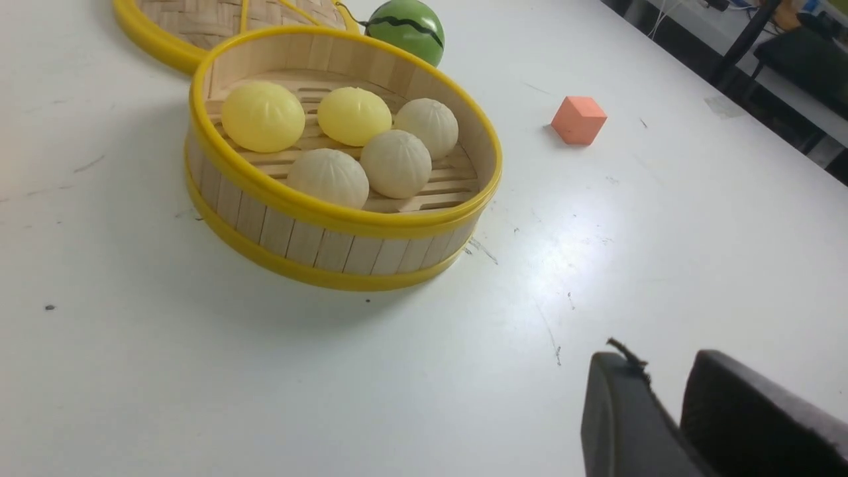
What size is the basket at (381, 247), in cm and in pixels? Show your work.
Real size ≈ 19.6 cm
Edges: (191, 125), (491, 196)
Size in the image = √((491 − 191)² + (196 − 125)²) = 308 px
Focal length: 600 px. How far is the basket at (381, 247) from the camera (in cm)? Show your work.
Depth = focal length × real size / size in the image = 600 × 19.6 / 308 = 38.2 cm
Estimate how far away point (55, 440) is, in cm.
27.8
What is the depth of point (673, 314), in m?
0.491
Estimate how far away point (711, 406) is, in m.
0.103
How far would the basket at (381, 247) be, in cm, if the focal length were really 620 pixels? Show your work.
Depth = focal length × real size / size in the image = 620 × 19.6 / 308 = 39.5 cm
